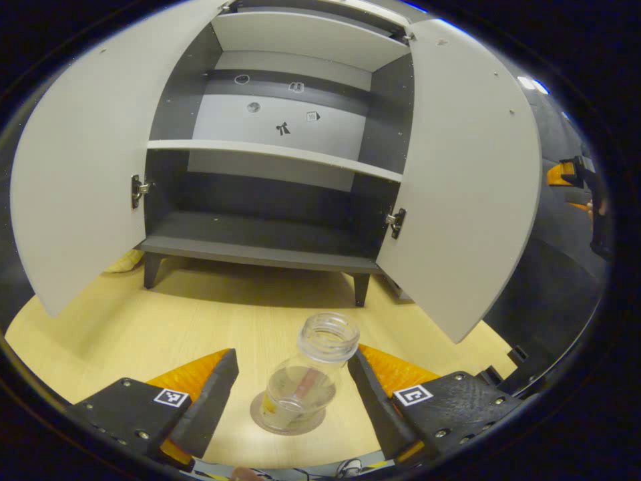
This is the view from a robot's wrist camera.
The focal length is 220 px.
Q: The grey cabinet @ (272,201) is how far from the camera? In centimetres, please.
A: 56.2 centimetres.
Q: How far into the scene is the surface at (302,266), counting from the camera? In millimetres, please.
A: 356 millimetres.
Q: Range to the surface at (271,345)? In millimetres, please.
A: 304 millimetres.
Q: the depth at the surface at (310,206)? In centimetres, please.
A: 59.5 centimetres.
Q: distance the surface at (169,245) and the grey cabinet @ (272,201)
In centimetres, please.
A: 31.9 centimetres.
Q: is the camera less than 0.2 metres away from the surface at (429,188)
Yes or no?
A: No.
